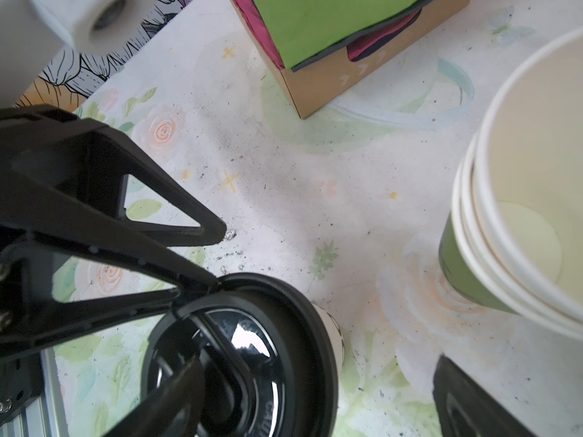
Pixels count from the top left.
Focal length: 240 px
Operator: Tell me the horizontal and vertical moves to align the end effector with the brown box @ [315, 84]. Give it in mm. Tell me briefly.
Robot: 1 mm left and 100 mm up, roughly.
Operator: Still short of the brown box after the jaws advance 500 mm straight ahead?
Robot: No
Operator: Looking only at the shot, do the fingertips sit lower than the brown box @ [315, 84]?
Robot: Yes.
